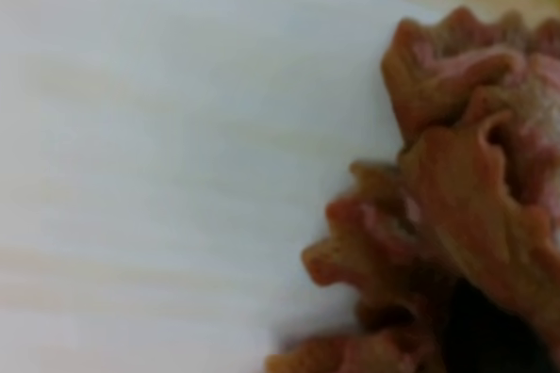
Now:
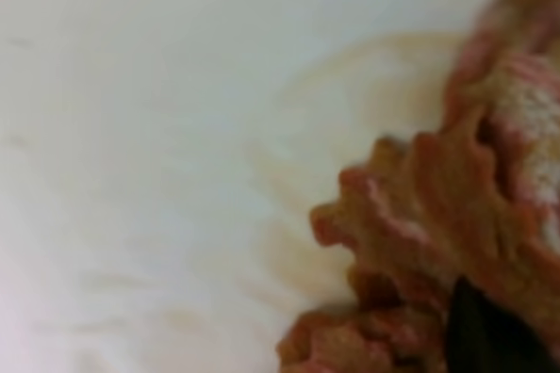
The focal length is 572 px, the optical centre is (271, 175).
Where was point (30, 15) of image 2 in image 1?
out of view
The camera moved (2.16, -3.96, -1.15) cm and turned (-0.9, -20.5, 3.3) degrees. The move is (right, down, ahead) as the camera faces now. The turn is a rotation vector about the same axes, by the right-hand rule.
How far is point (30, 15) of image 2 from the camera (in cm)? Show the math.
Same point in image 1: out of view, so can't triangulate
Estimated depth: about 13.0 cm
